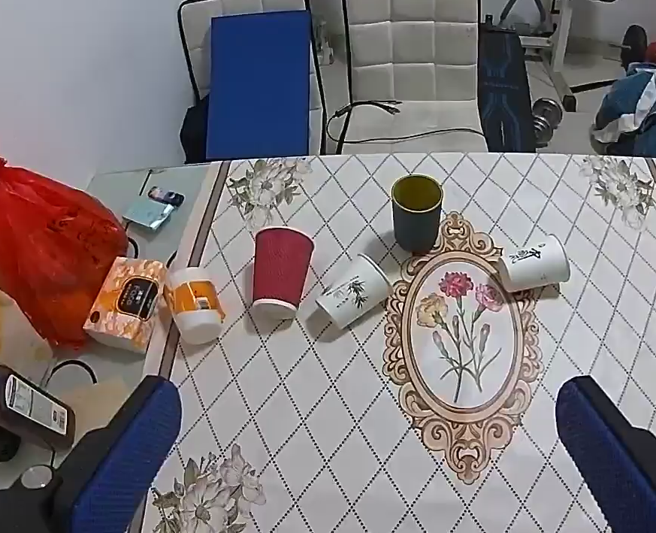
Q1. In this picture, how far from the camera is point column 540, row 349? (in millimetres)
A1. 569

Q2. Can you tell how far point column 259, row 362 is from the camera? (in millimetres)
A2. 621

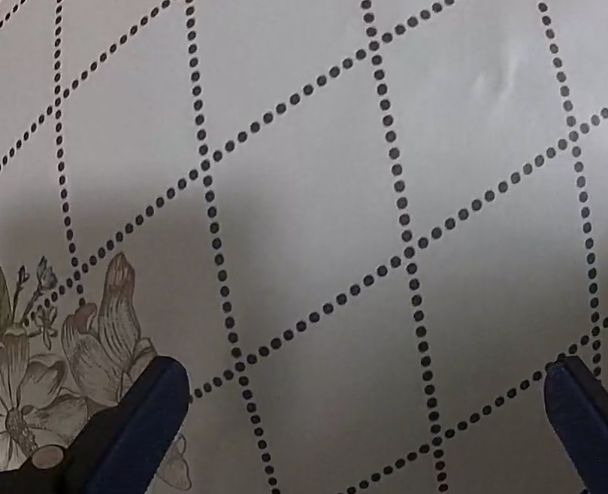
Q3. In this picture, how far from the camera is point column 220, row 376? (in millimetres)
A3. 238

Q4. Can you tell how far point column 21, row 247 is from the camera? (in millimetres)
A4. 255

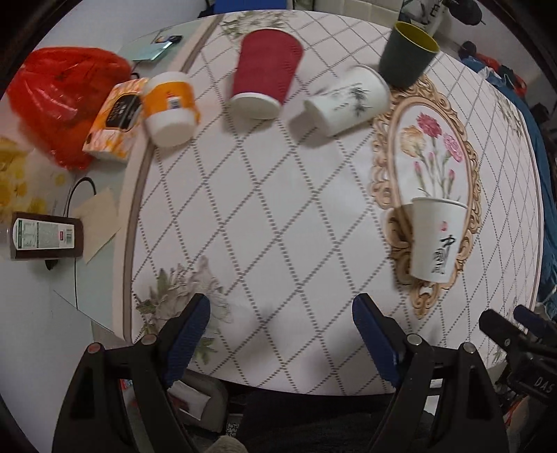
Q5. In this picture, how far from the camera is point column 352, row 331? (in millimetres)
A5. 228

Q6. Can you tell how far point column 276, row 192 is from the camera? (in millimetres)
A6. 240

